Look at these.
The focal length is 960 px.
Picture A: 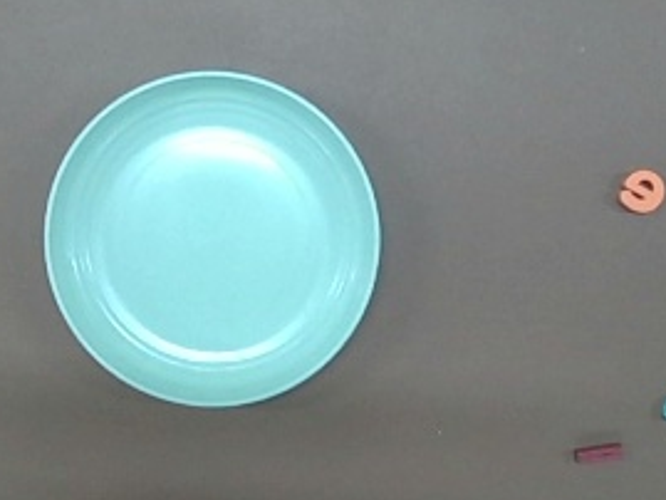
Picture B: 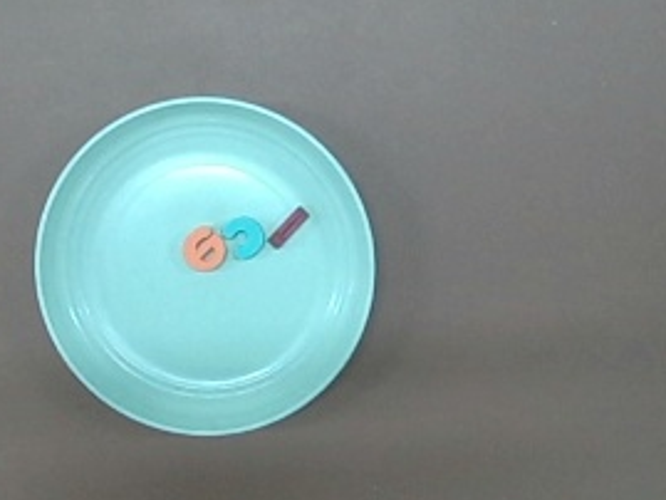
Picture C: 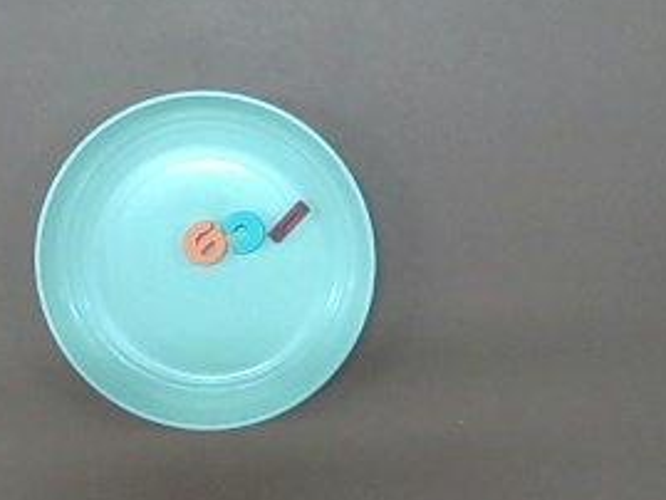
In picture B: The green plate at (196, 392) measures 20 centimeters across.
